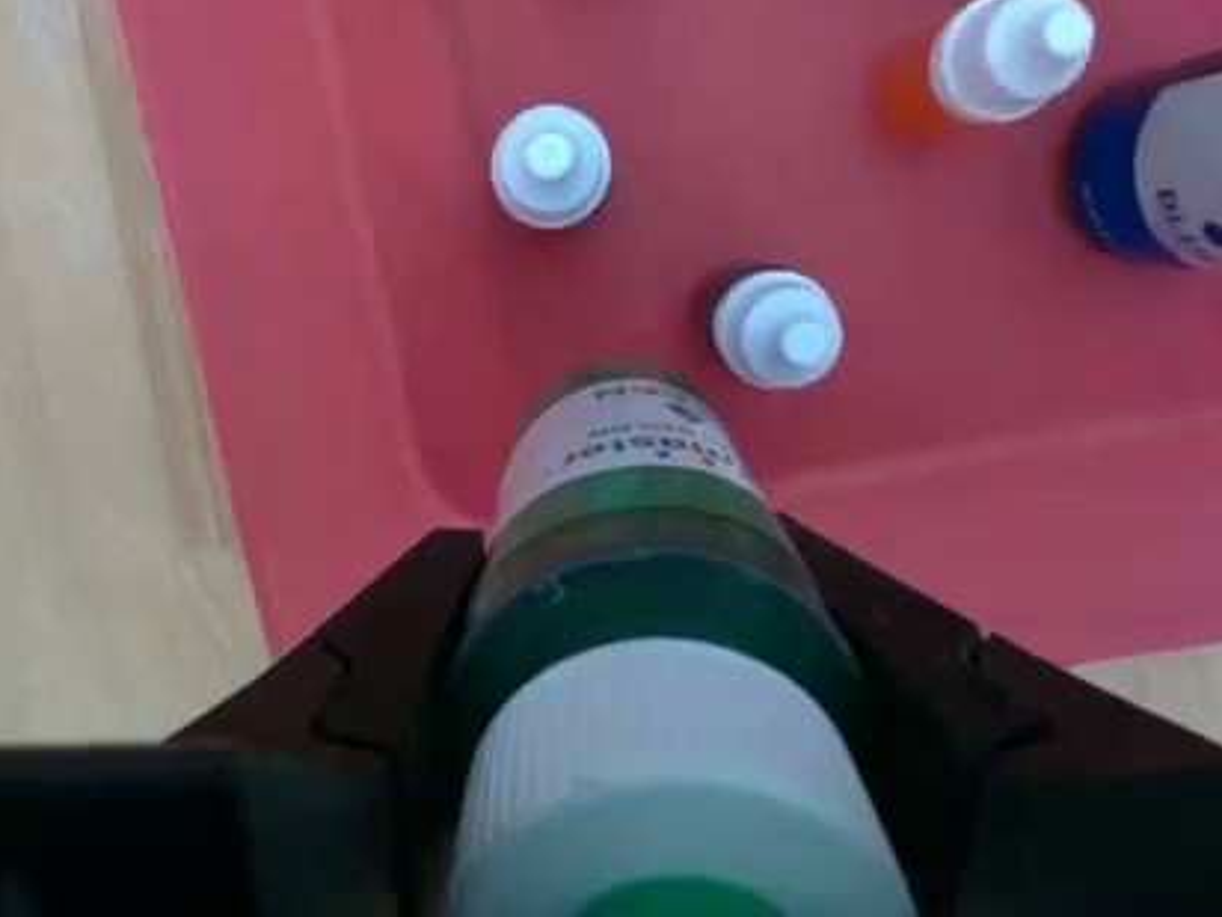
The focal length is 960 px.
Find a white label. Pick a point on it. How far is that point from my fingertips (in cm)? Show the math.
Where the fingertips would meet: at (614, 550), depth ≈ 10.9 cm
White label: at (630, 422), depth ≈ 10.1 cm
Forward = object depth - fingertip depth = 10.1 - 10.9 = -0.8 cm
Right of the fingertips ≈ 0.1 cm
Down from the fingertips ≈ -1.5 cm
Straight-line distance = sqrt(forward^2 + right^2 + down^2) = sqrt((-0.8)^2 + 0.1^2 + (-1.5)^2) = 1.7 cm
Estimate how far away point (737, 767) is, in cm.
5.7
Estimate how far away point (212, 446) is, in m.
0.190
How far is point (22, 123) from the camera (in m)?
0.183
